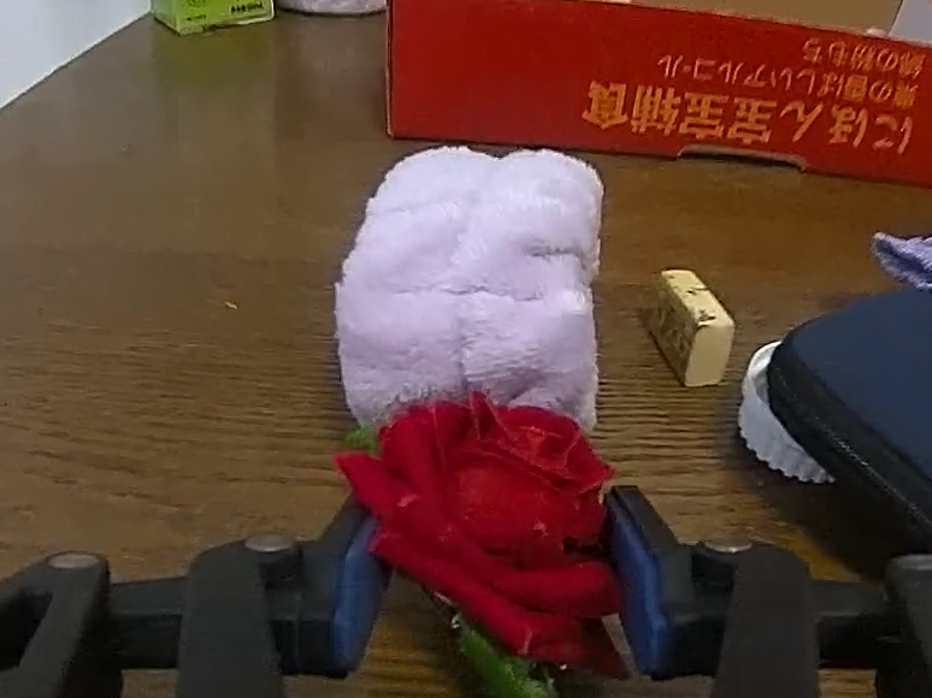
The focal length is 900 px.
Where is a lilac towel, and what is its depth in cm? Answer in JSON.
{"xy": [469, 272], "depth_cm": 18.5}
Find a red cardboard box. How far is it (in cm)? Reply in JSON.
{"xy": [830, 66], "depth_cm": 37.1}
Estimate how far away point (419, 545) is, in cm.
12.7
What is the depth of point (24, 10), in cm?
72.9
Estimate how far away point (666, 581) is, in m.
0.106
